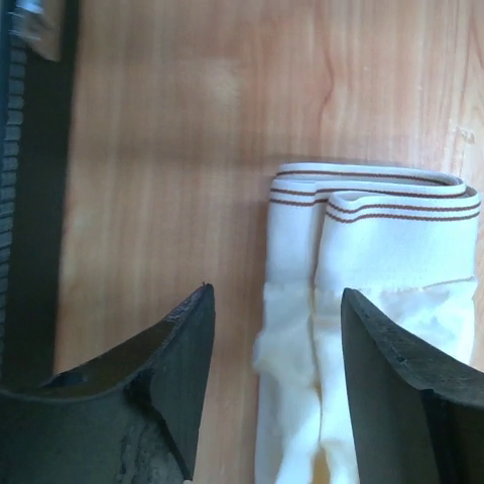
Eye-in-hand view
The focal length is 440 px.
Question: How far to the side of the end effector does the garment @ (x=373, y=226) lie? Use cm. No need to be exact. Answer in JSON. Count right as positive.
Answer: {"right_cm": 3}

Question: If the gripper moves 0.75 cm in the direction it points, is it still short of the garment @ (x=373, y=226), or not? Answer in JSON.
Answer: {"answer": true}

